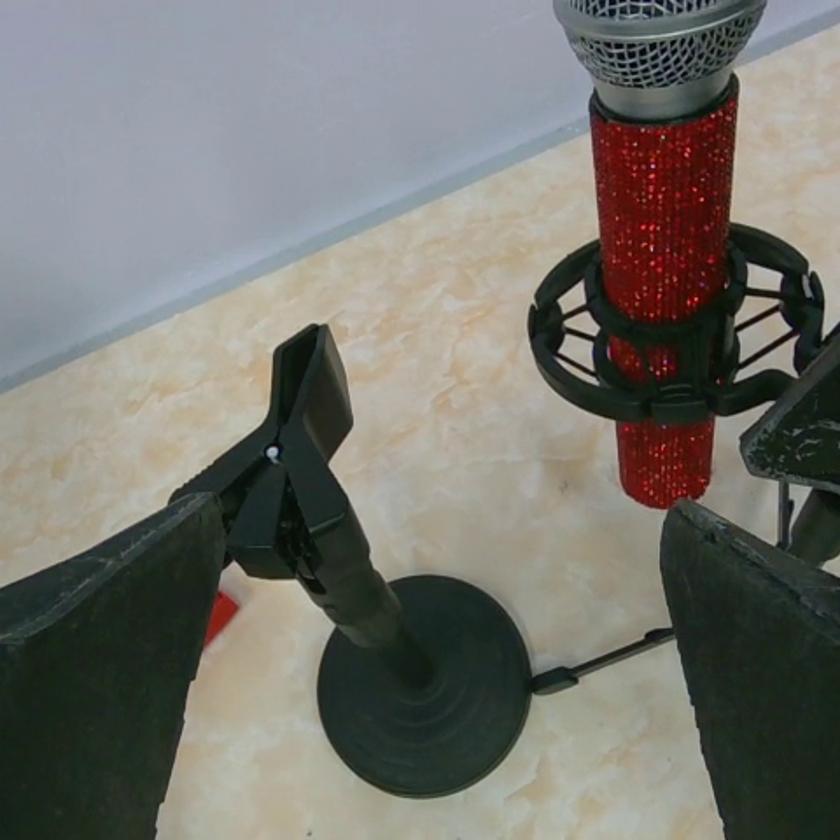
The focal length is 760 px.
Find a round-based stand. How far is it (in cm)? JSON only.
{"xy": [424, 739], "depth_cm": 36.2}
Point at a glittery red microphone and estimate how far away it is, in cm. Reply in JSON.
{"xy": [655, 48], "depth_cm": 17.7}
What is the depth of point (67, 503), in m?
0.494
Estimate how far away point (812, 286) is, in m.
0.248
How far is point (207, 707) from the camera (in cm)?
40.5
